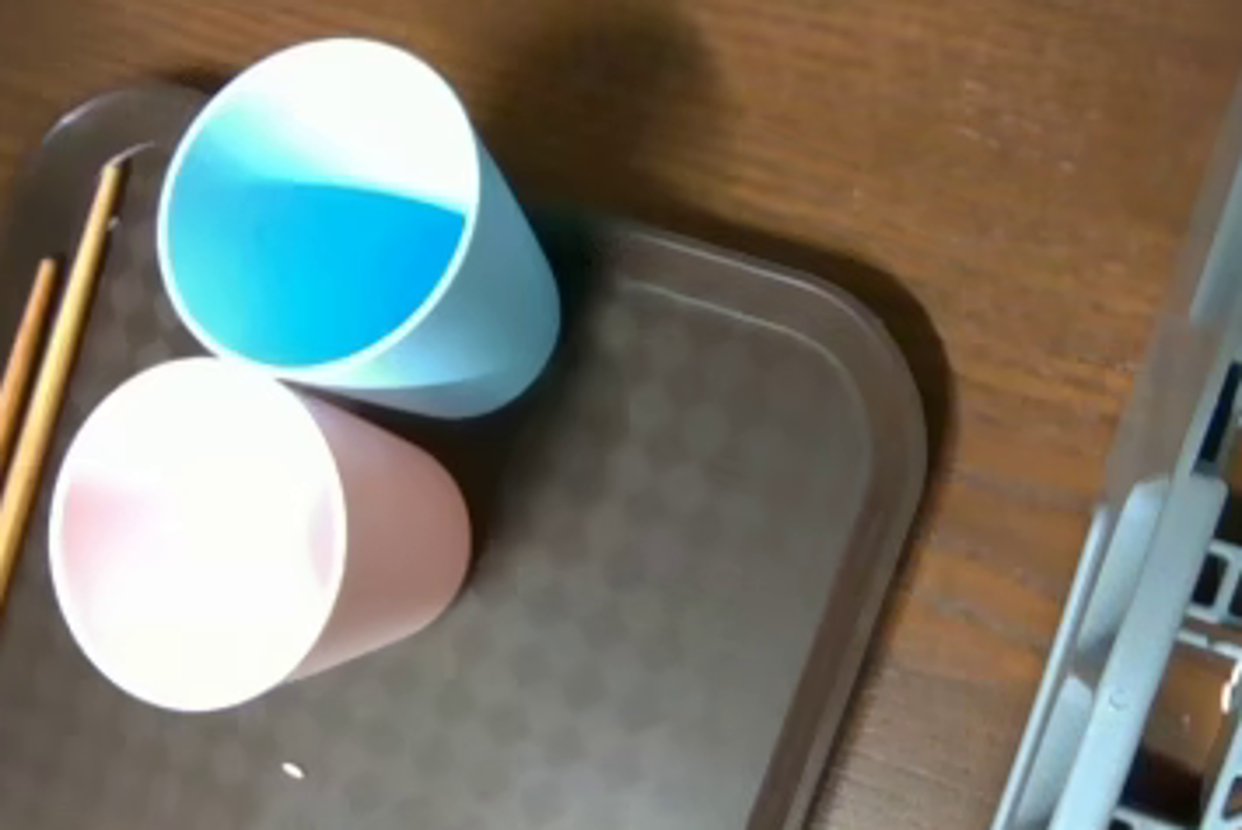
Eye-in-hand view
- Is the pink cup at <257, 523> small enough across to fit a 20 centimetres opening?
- yes
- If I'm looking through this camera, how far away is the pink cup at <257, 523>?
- approximately 25.5 centimetres
